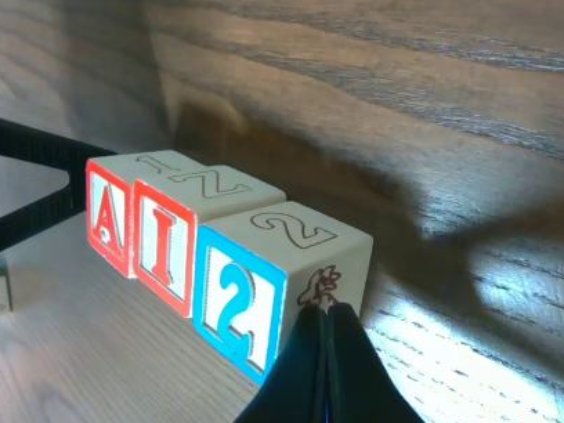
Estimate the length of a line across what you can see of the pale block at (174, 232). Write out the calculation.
Real size ≈ 3.9 cm
Endpoints: (138, 278), (228, 168)
Apparent size = √((228 - 138)² + (278 - 168)²) = 142 px
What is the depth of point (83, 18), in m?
0.194
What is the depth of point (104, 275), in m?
0.216
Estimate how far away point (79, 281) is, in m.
0.239
